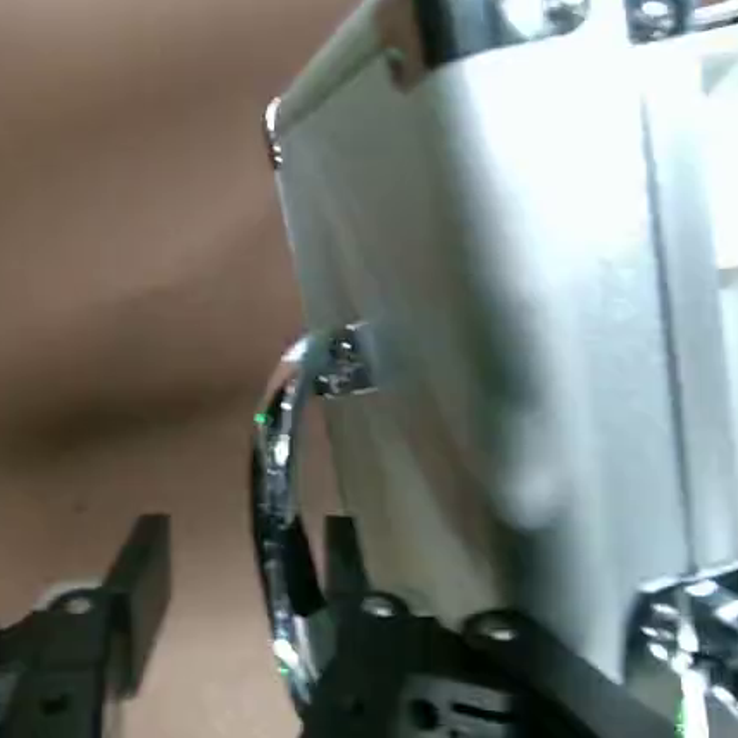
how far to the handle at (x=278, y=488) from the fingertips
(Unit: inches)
Roughly 0.8 inches.
